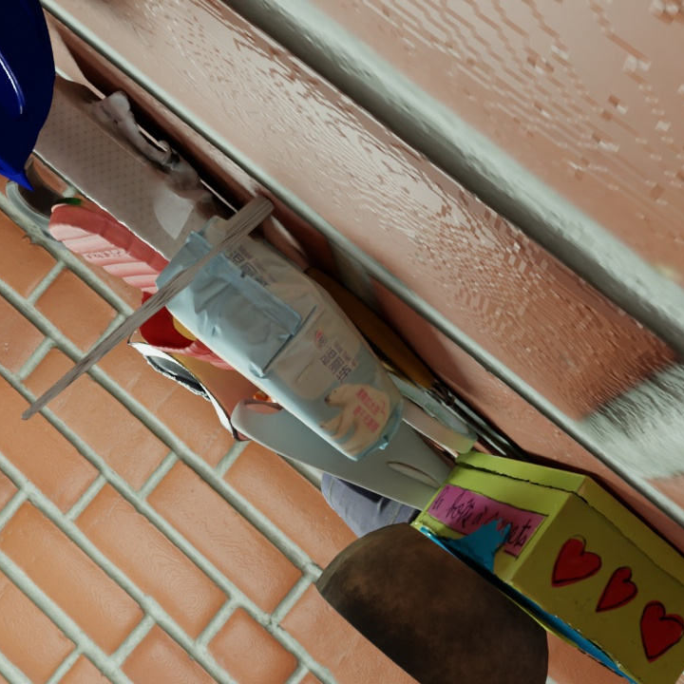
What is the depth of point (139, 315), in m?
0.482
